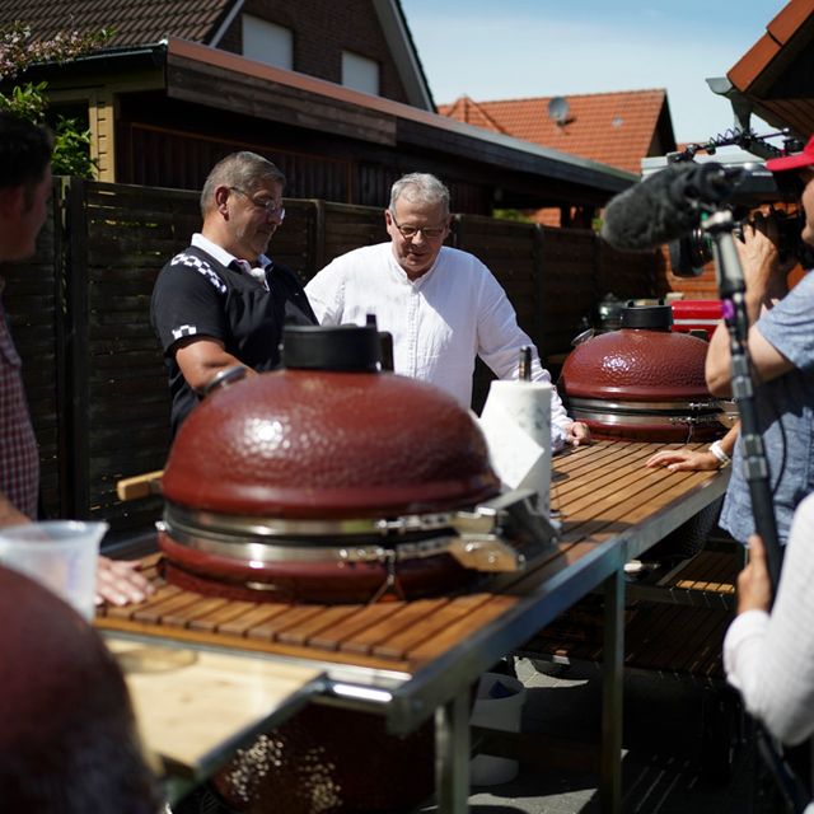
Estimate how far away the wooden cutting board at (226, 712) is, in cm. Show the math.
Endpoints: (106, 641), (322, 677)
Actual span ~ 30.9 cm
Span in pixels = sqrt((322 - 106)**2 + (677 - 641)**2) = 219 px
Focal length ~ 1120 px
Distance = focal length * actual span / span in pixels = 1120 * 30.9 / 219 = 158.0 cm
